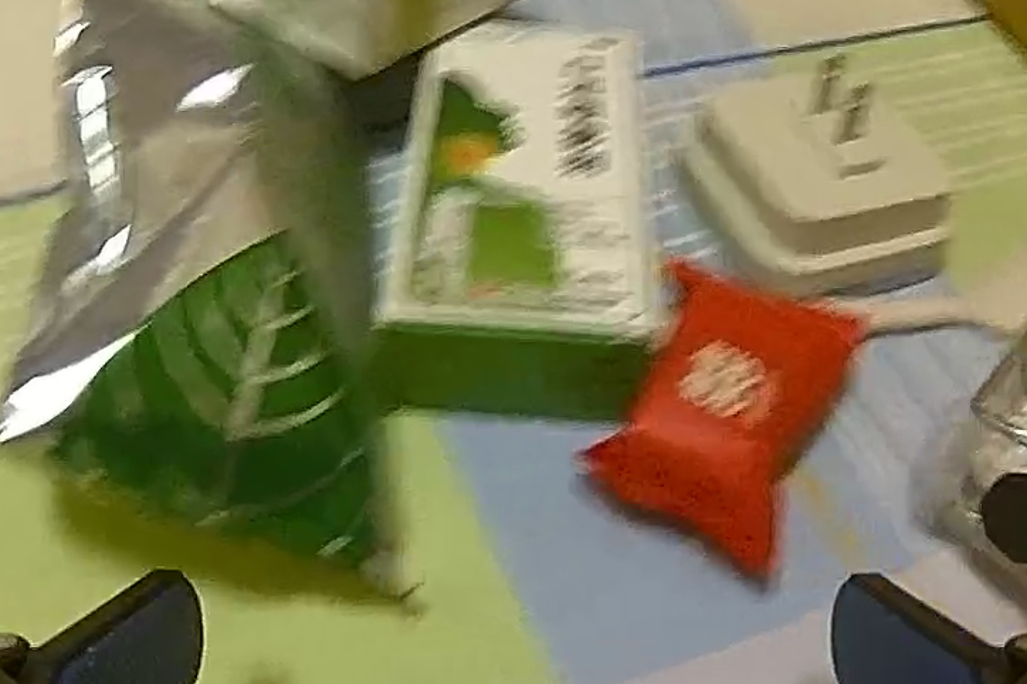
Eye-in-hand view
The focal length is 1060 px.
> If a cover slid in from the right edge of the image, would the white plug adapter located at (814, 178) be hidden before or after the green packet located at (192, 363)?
before
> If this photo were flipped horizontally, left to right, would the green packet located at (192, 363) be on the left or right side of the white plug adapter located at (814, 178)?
right
